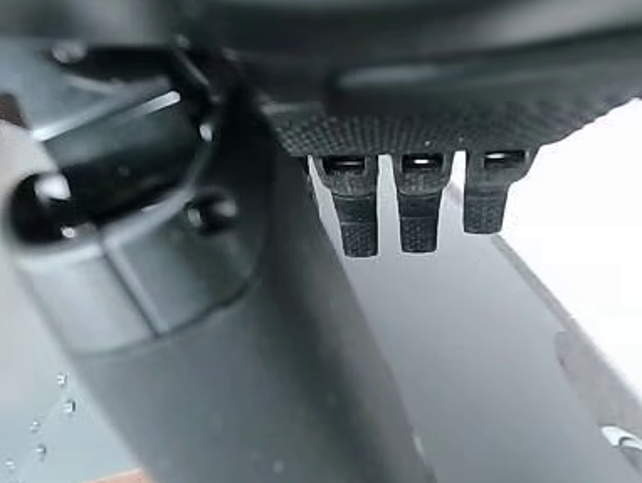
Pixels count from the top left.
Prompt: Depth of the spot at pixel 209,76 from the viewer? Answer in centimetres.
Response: Depth: 6.1 cm.

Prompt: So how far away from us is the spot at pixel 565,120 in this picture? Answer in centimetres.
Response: Roughly 7.4 cm from the viewpoint.

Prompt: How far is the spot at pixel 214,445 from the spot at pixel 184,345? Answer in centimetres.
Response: Approximately 1.6 cm.

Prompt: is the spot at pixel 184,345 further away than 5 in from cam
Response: no

